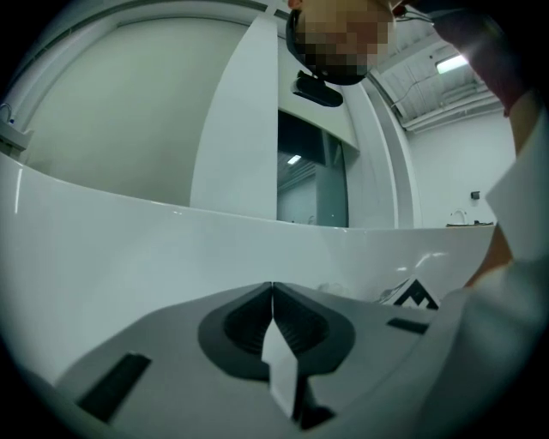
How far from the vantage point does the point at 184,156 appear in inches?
14.99

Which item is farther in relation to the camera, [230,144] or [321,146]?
[321,146]

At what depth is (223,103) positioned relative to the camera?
0.964ft

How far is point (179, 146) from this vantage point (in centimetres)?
37.0

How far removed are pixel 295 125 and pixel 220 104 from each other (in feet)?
3.019

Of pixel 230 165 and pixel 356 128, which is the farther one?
pixel 356 128

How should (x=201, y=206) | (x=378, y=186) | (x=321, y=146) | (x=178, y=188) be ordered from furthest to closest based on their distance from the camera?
1. (x=321, y=146)
2. (x=378, y=186)
3. (x=178, y=188)
4. (x=201, y=206)

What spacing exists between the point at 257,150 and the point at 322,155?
103.1 centimetres

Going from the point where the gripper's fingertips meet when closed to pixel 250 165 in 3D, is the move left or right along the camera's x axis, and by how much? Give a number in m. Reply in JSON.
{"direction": "left", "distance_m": 0.073}

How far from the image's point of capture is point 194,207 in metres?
0.267

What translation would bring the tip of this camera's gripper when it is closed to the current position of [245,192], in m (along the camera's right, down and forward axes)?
(-0.082, -0.122, 0.207)

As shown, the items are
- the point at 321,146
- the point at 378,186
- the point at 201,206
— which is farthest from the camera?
the point at 321,146

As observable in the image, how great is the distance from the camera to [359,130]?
2.877 feet

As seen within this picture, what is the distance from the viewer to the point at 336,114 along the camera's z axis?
82.5cm

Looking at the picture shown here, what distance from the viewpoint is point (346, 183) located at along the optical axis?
1.005 metres

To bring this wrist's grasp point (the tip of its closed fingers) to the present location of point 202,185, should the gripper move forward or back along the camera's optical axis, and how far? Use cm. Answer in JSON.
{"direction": "forward", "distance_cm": 16.5}

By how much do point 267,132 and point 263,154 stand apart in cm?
8.2

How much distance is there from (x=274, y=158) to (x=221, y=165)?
0.498 feet

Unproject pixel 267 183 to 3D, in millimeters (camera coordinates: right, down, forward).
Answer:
(-22, -99, 343)

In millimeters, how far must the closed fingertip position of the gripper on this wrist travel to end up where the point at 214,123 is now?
402

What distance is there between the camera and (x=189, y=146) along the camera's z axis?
1.268 feet

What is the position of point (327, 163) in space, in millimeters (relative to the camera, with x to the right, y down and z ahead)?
(507, -551, 1156)

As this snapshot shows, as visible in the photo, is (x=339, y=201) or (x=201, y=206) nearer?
(x=201, y=206)

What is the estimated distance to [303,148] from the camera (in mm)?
1021

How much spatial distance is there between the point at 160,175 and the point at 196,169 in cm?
21.7

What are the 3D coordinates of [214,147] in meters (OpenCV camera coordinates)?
(-0.154, -0.185, 0.287)

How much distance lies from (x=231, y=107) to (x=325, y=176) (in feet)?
3.517
